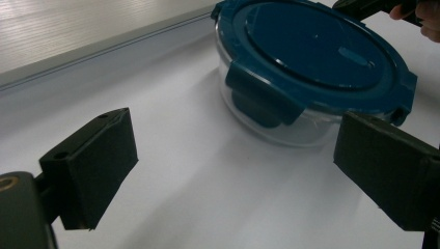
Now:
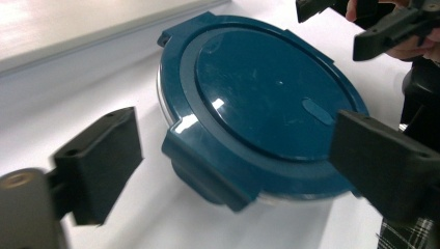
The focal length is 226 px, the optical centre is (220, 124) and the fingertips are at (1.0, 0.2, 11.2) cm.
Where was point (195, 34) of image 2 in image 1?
[240, 7]
